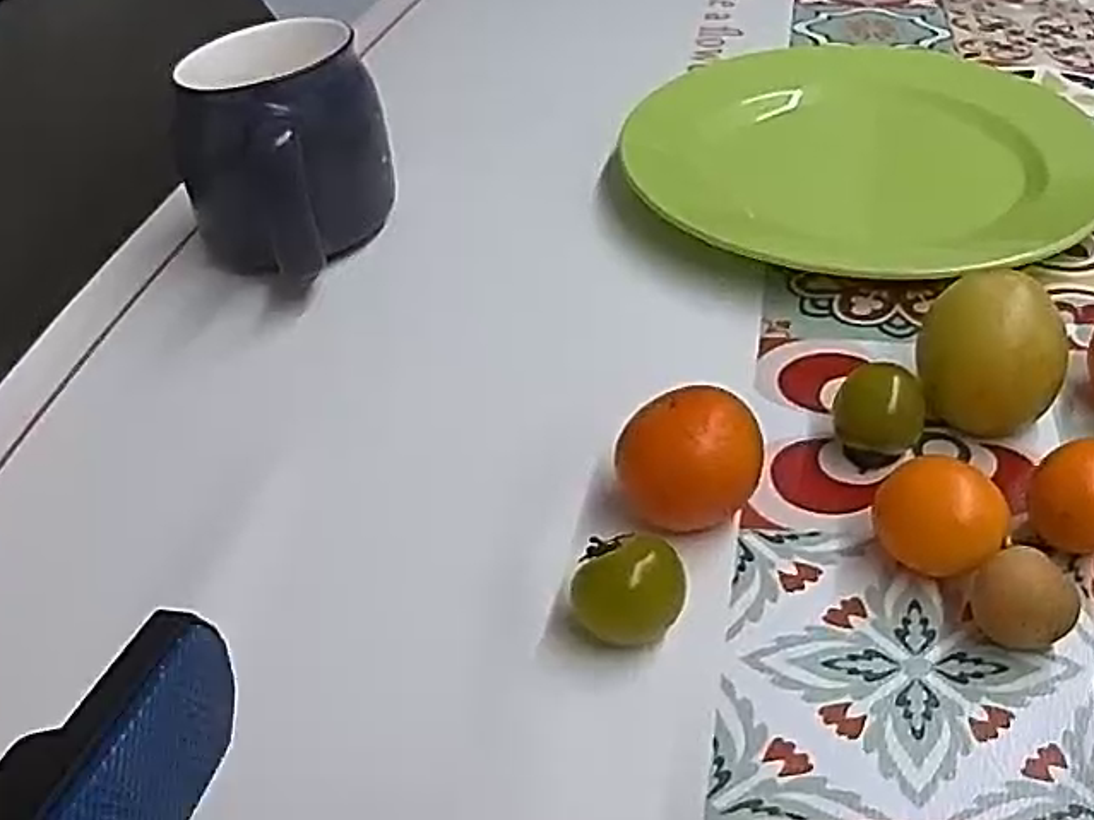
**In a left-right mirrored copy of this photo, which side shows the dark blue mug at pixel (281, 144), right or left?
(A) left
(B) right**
B

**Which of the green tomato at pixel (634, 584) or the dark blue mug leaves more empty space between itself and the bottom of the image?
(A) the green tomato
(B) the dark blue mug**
B

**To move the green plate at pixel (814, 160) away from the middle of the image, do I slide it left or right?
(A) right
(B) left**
A

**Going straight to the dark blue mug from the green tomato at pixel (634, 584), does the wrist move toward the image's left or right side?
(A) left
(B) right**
A

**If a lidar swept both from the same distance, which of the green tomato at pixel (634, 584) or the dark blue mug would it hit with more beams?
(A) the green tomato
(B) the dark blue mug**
B

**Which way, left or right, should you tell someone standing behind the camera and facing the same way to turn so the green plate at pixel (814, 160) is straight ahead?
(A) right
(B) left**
A

